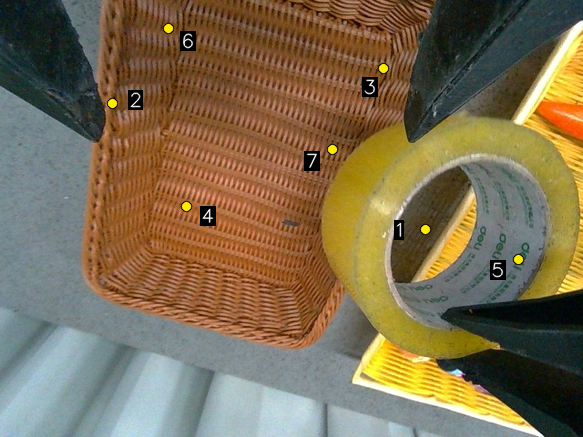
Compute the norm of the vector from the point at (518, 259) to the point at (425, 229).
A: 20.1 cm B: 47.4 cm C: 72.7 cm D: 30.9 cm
A
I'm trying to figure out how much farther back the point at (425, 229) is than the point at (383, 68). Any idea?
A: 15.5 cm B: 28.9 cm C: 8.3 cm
C
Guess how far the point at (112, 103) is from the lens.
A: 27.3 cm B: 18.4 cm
A
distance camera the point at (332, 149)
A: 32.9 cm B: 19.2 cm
A
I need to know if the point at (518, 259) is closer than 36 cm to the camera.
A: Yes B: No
A
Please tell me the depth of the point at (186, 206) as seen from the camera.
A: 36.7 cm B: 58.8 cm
A
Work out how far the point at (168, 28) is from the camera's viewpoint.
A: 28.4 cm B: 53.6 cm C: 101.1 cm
A
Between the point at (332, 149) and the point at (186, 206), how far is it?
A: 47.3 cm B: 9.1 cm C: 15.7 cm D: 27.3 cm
C
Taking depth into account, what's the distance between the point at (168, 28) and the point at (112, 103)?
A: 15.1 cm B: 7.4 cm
B
